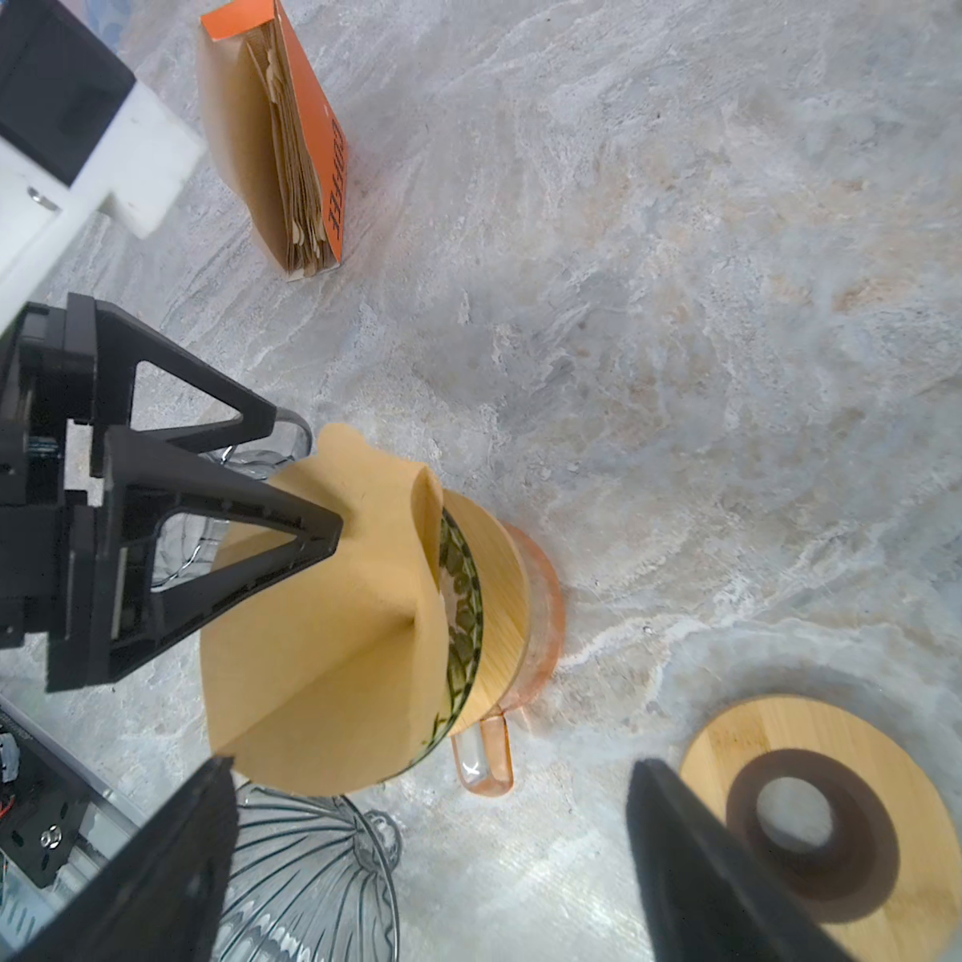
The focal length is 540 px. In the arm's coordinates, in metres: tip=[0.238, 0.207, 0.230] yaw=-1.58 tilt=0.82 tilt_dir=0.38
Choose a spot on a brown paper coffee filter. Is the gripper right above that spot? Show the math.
Brown paper coffee filter: pixel (320, 634)
Going straight down, the gripper lands at: (581, 690)
Error right in the image ≈ -0.070 m
Error up in the image ≈ 0.026 m
Image right, in the arm's axes = (cos(yaw), sin(yaw)) = (cos(-1.58), sin(-1.58)) = (-0.009, -1.000)
Image up, in the arm's axes = (-sin(yaw), cos(yaw)) = (1.000, -0.009)
Move = error right × image right + error up × image up = -0.070 × (-0.009, -1.000) + 0.026 × (1.000, -0.009) = (0.027, 0.070) m
Target = tip + move = (0.238, 0.207) + (0.027, 0.070) = (0.265, 0.277) m
Length of the move = √(0.027² + 0.070²) = 0.075 m
Lined up (within 0.02 m)? 0.075 ≥ 0.02, so no
